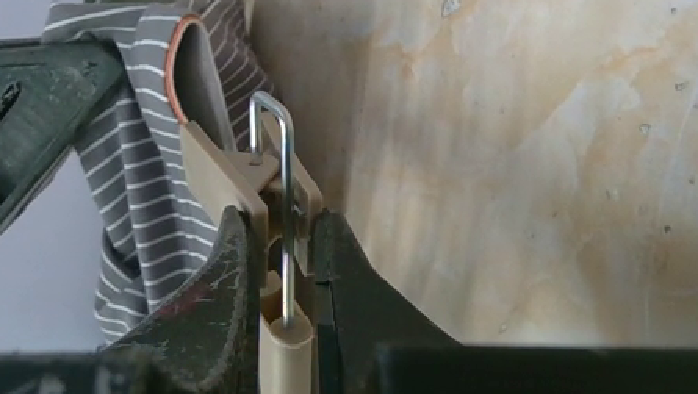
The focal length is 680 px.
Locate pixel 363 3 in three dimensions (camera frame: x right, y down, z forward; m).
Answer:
(0.005, -0.066, 0.225)

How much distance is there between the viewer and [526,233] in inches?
6.02

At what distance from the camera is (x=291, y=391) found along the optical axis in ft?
0.398

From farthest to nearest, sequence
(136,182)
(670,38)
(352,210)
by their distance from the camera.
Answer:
(352,210), (136,182), (670,38)

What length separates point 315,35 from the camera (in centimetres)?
26.1

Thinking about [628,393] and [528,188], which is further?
[528,188]

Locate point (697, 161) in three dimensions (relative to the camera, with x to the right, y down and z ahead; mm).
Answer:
(58, -6, 115)

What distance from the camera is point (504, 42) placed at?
15.9 cm

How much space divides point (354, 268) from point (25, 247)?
771 mm

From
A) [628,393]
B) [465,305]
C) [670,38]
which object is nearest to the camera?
[628,393]

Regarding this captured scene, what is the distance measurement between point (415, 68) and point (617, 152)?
0.255ft

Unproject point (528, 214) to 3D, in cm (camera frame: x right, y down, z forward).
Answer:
(3.9, 0.4, 15.2)

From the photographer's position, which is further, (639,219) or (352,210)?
(352,210)

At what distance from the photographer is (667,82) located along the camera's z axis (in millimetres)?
119

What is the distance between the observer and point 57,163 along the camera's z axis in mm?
213

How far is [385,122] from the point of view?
0.690ft

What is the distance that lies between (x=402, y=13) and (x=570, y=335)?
0.348 ft

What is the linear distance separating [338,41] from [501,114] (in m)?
0.098

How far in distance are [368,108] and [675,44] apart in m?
0.114

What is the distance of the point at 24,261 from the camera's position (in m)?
0.778

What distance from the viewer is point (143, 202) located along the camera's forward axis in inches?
8.13

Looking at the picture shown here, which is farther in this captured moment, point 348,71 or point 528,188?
point 348,71

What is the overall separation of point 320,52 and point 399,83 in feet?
0.208
